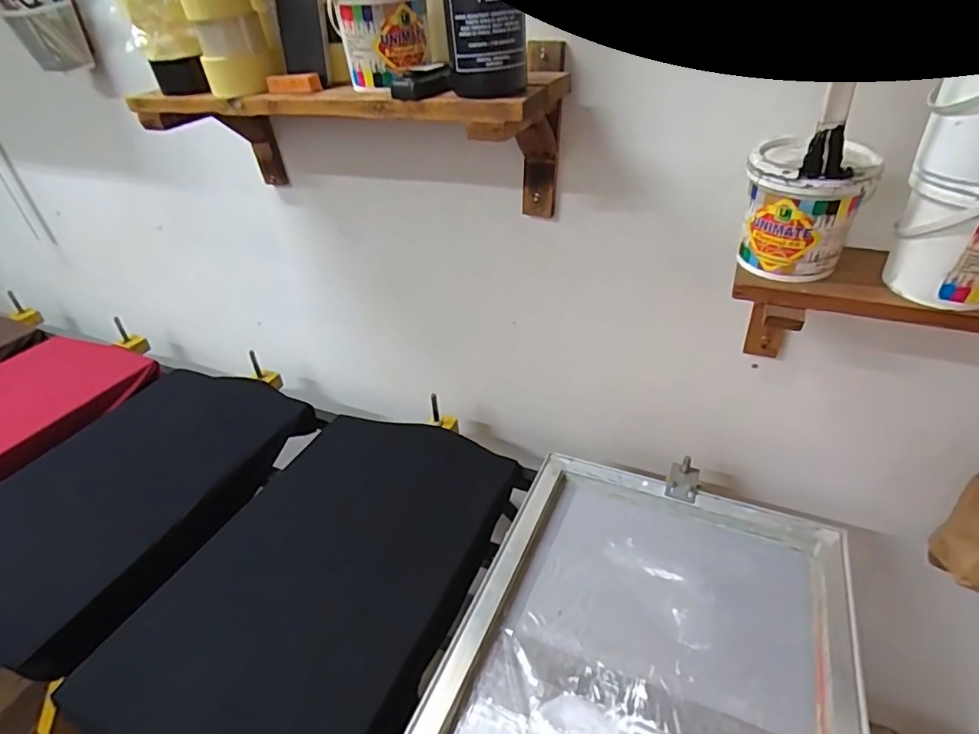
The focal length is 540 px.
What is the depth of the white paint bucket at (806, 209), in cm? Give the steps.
Edge pixels: (746, 174), (881, 174)
Real size ≈ 15.3 cm
Apparent size = 881 - 746 = 135 px
Distance from the camera = focal length · real size / apparent size = 540 · 15.3 / 135 = 61.2 cm
